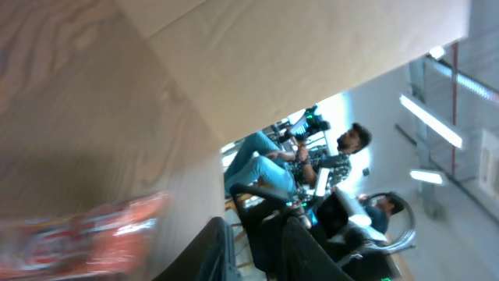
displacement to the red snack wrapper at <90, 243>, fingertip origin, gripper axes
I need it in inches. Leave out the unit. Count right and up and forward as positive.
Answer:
(-6.6, -5.5, 4.6)
